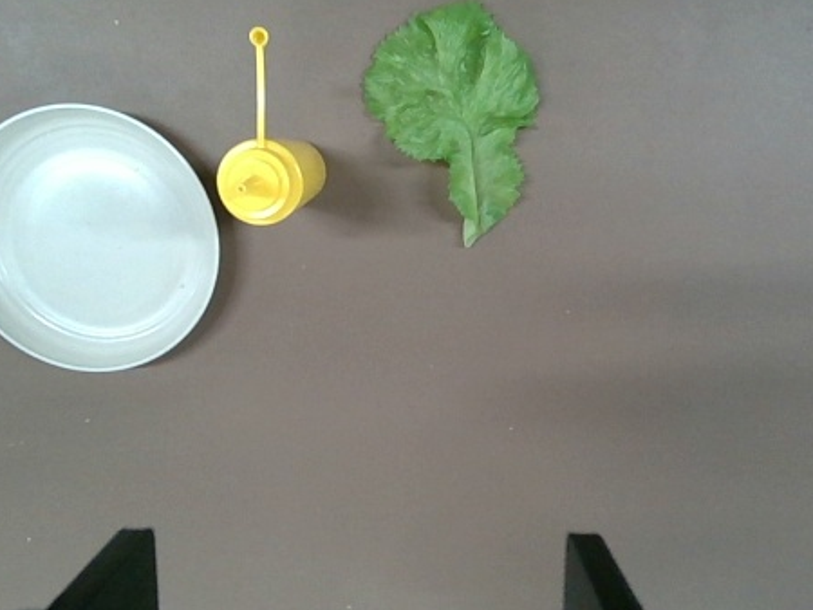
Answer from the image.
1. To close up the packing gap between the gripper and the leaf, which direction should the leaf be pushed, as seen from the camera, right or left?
Left.
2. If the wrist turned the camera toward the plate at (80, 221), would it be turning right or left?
Left.
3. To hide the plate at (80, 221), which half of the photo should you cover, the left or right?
Left.
